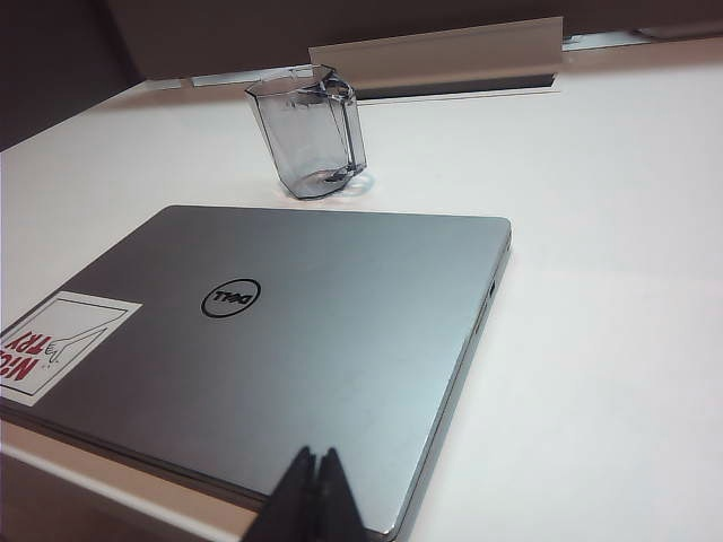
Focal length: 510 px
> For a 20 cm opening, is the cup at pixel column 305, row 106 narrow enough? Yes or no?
Yes.
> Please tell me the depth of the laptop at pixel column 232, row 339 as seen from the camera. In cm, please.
30.0 cm.
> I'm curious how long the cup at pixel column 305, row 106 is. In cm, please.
11.9 cm.
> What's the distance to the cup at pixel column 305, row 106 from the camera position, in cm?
43.1 cm.
